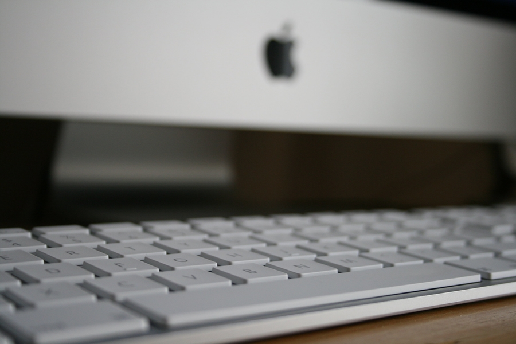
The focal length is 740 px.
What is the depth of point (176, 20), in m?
0.378
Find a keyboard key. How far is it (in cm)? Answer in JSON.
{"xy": [294, 292], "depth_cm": 21.9}
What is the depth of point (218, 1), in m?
0.389
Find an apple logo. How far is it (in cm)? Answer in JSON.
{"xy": [280, 53], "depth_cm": 39.9}
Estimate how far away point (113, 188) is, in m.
0.349
